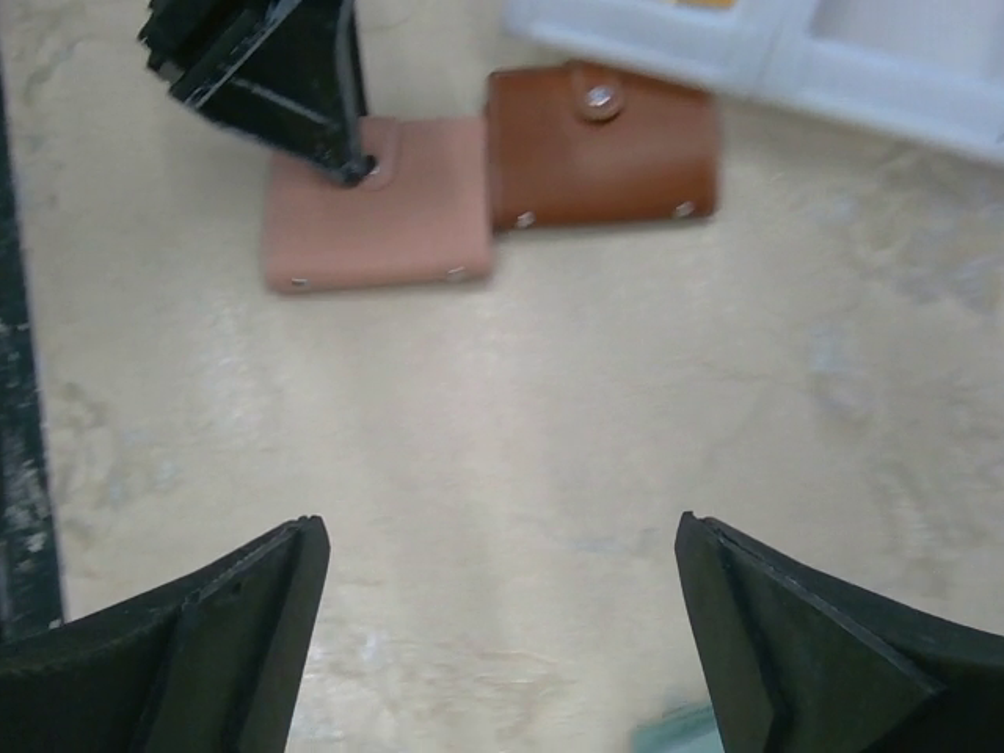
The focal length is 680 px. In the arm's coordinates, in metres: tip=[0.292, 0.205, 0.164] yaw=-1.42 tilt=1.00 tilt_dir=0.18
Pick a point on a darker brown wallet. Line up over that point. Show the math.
Darker brown wallet: at (603, 132)
Where the gripper would land: (519, 560)
Gap right in the picture ~ 0.043 m
Gap up in the picture ~ 0.190 m
Picture right, in the arm's axes = (cos(yaw), sin(yaw)) = (cos(-1.42), sin(-1.42)) = (0.150, -0.989)
Picture up, in the arm's axes = (-sin(yaw), cos(yaw)) = (0.989, 0.150)
Move = gap right * picture right + gap up * picture up = 0.043 * (0.150, -0.989) + 0.190 * (0.989, 0.150) = (0.194, -0.014) m
Goal = tip + move = (0.292, 0.205) + (0.194, -0.014) = (0.486, 0.191) m
Length of the move = sqrt(0.194**2 + (-0.014)**2) = 0.195 m
Lined up before the move (within 0.02 m)? 0.195 >= 0.02, so no
